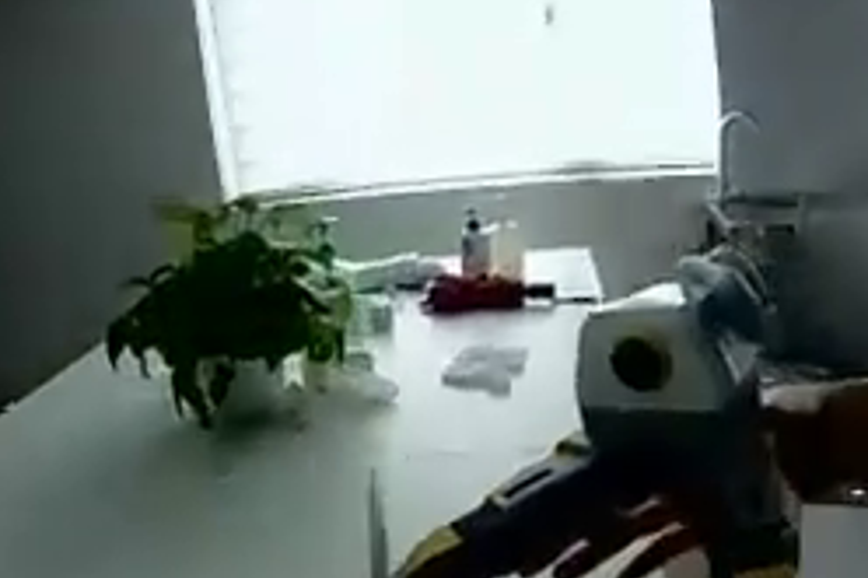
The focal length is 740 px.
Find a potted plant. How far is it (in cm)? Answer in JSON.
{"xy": [253, 299], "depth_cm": 107.6}
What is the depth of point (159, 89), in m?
2.52
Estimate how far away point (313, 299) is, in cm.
111.2
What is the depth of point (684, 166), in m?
2.29
